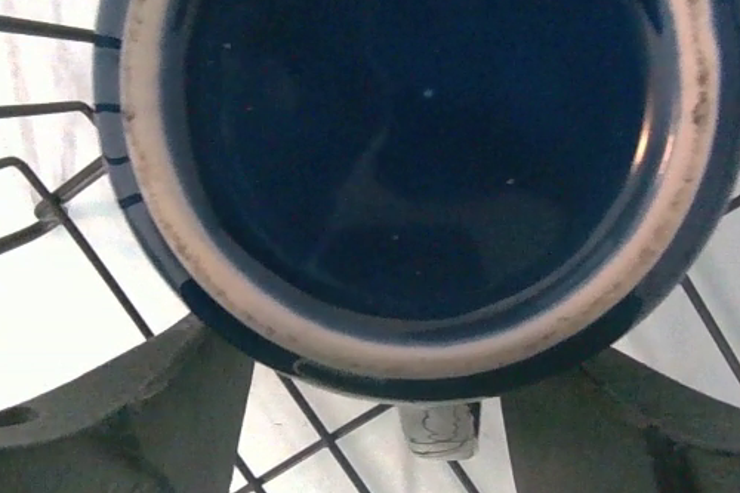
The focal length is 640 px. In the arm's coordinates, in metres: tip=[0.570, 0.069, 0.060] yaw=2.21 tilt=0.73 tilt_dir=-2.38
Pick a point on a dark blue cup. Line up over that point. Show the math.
Dark blue cup: at (428, 102)
Going straight down, the gripper lands at: (389, 254)
Error right in the picture: about 0.014 m
Error up in the picture: about 0.043 m
Picture right, in the arm's axes = (cos(yaw), sin(yaw)) = (cos(2.21), sin(2.21)) = (-0.597, 0.803)
Picture up, in the arm's axes = (-sin(yaw), cos(yaw)) = (-0.803, -0.597)
Move = error right * picture right + error up * picture up = 0.014 * (-0.597, 0.803) + 0.043 * (-0.803, -0.597) = (-0.043, -0.014) m
New position = tip + move = (0.570, 0.069) + (-0.043, -0.014) = (0.527, 0.055) m
Length of the move = sqrt((-0.043)^2 + (-0.014)^2) = 0.045 m
Already lined up (within 0.02 m)? 0.045 >= 0.02, so no
